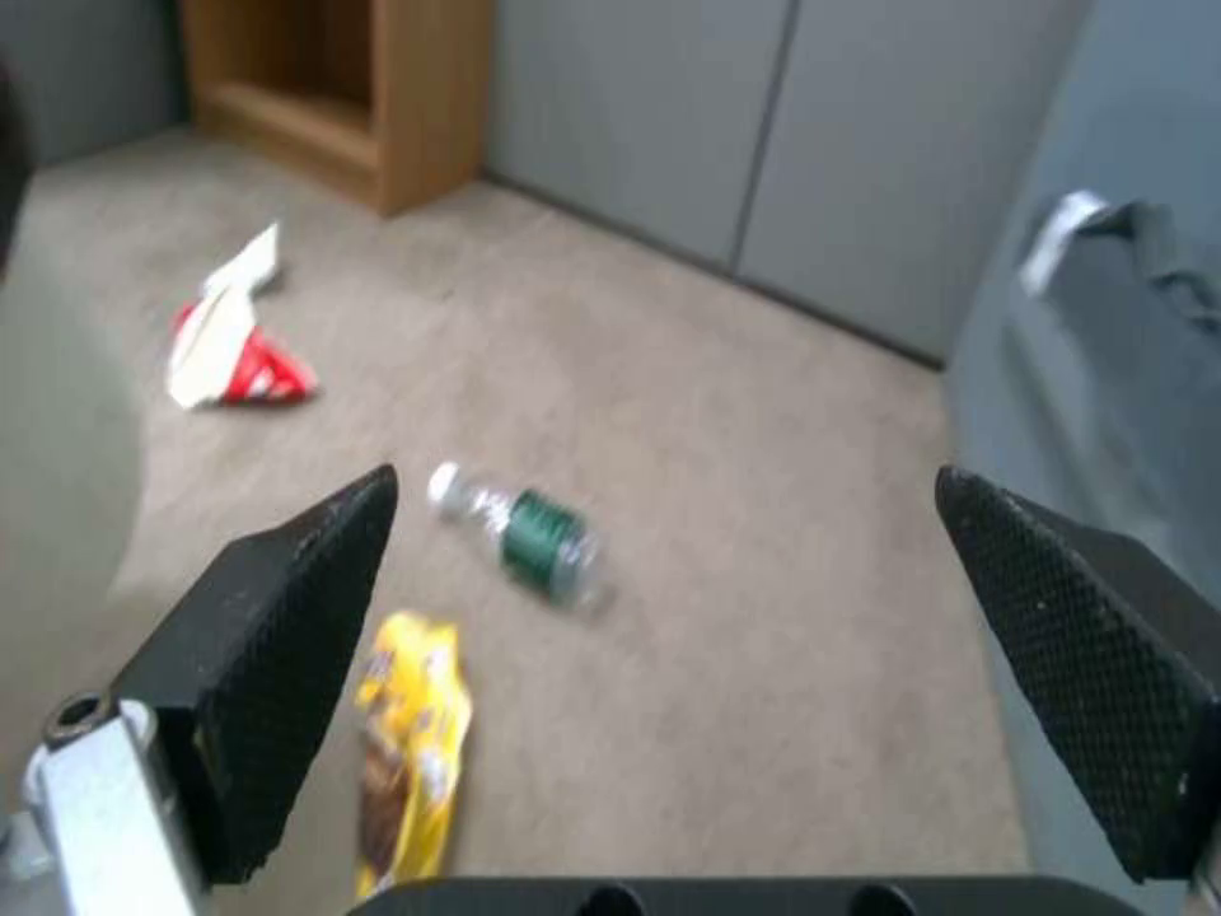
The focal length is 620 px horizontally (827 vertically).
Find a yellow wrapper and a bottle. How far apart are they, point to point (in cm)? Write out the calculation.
Yellow wrapper: at (407, 749), depth ≈ 40.3 cm
Bottle: at (523, 533), depth ≈ 52.7 cm
Offset in the image plane ≈ 11.2 cm
Depth offset = 52.7 − 40.3 = 12.4 cm
Distance = √(offset in the image plane² + depth offset²) = √(11.2² + 12.4²) = 16.7 cm
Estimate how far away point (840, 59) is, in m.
0.995
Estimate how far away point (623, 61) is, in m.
1.112
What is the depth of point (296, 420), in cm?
63.7
